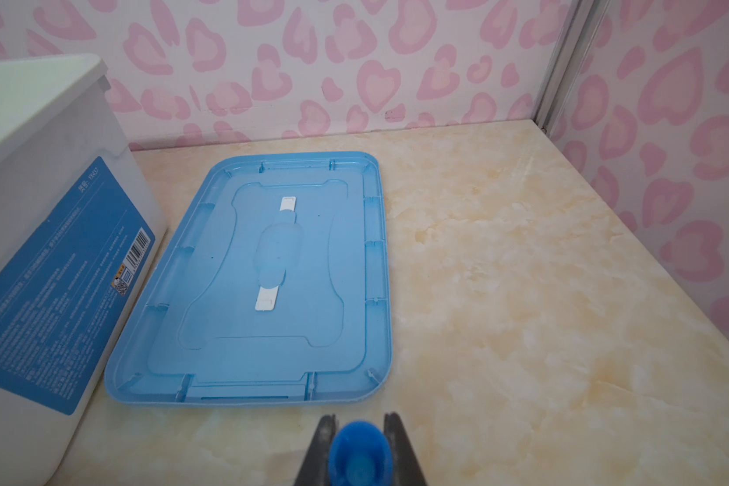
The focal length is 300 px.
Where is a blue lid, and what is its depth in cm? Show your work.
Location: (259, 322)
Edges: (146, 284), (387, 275)
Size in the image = √((387 − 146)² + (284 − 275)²) = 241 px
Actual size ≈ 24.9 cm
Distance from the camera = focal length × actual size / size in the image = 300 × 24.9 / 241 = 31.0 cm
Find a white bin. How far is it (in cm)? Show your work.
Location: (48, 205)
Edges: (52, 57), (52, 473)
Size in the image = 473 − 57 = 416 px
Actual size ≈ 32.4 cm
Distance from the camera = focal length × actual size / size in the image = 300 × 32.4 / 416 = 23.4 cm
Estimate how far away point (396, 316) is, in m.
0.285
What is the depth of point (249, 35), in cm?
43.5
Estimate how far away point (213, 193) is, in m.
0.406
